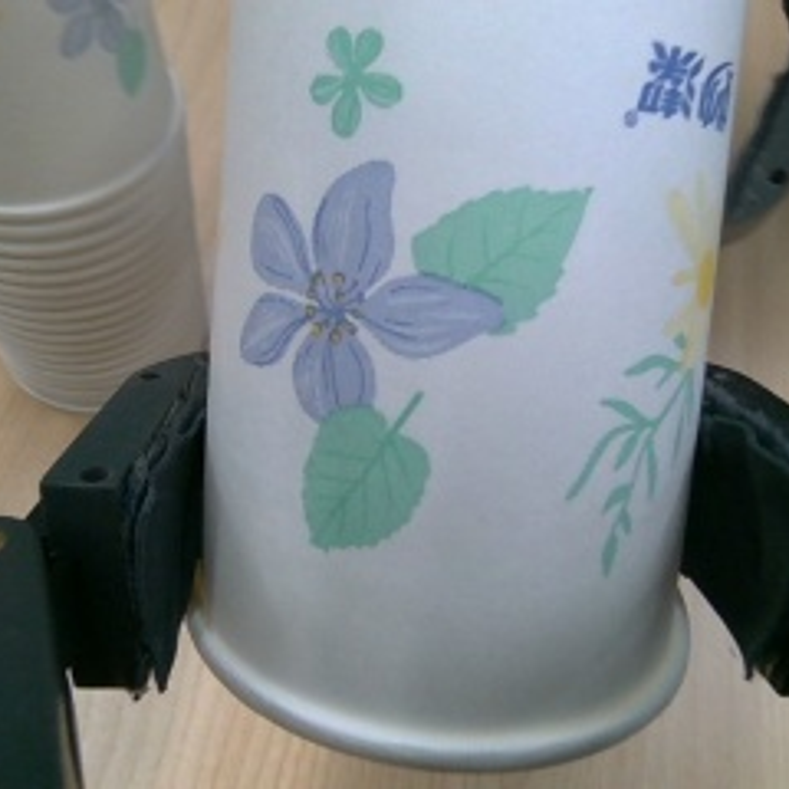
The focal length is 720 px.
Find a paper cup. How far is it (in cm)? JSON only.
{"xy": [478, 172], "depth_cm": 6.3}
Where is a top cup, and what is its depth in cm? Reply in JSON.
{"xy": [18, 90], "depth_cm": 14.0}
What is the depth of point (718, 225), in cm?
7.5
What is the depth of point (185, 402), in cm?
9.0
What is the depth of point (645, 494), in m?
0.073
